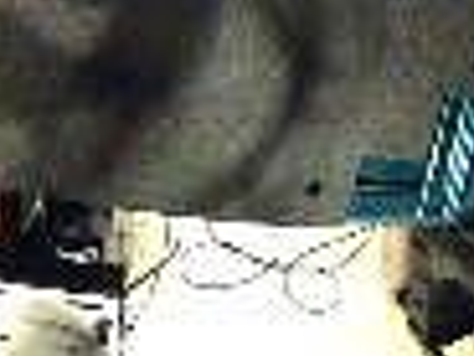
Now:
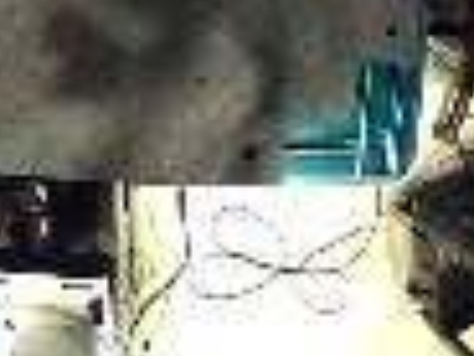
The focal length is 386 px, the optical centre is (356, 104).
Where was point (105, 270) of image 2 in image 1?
[111, 282]
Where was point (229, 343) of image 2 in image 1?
[211, 333]
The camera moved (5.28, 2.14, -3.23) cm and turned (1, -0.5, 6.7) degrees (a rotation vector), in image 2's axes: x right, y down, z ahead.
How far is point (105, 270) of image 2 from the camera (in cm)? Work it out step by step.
Same point in image 1: (111, 282)
Lens distortion: too large to triangulate
Estimated depth ≈ 29.5 cm
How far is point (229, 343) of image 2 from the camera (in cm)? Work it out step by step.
Same point in image 1: (211, 333)
Lens distortion: too large to triangulate
Estimated depth ≈ 116.6 cm
